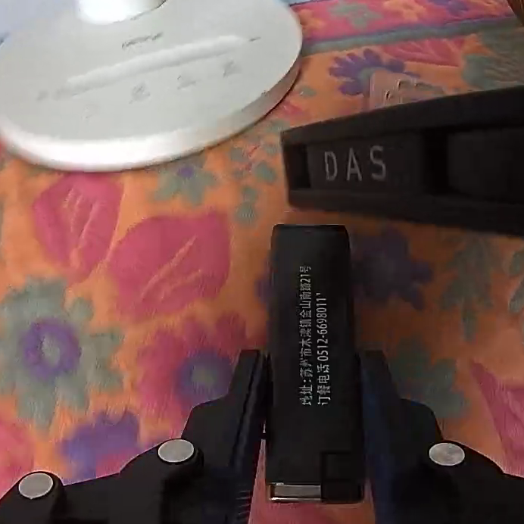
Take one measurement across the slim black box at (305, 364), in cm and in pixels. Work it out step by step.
Physical span ≈ 2.2 cm
Endpoints: (270, 364), (357, 364)
Span in the image = 357 − 270 = 87 px
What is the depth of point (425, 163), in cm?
7.2
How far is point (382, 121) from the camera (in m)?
0.078
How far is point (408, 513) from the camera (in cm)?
6.7
